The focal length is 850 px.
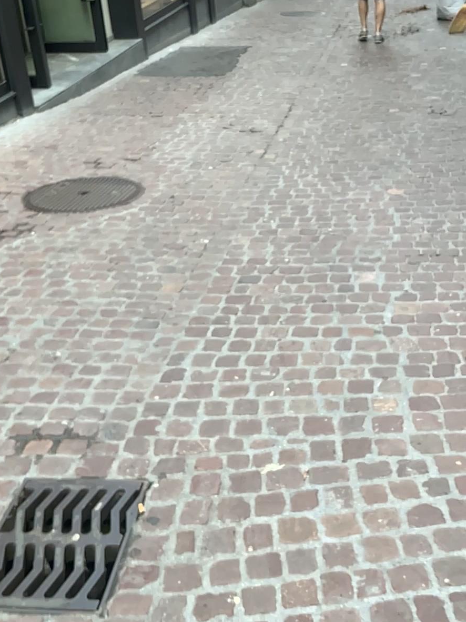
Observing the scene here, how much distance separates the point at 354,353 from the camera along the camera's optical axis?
3.17 meters

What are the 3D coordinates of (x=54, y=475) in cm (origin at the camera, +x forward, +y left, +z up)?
(265, 55, -51)

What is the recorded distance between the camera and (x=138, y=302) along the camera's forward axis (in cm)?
376

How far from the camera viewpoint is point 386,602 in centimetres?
203

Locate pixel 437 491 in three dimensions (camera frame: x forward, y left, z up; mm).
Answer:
(2385, -577, -509)

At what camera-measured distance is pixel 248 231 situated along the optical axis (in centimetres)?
450

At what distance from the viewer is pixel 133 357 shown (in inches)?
130

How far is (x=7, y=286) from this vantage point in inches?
157

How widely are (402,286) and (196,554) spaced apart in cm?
180

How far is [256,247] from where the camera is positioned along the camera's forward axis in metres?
4.28

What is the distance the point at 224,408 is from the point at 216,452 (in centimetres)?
25

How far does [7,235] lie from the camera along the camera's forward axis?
464 cm

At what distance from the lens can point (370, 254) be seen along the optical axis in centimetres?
405

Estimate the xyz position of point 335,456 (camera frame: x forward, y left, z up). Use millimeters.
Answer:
(2595, -313, -444)
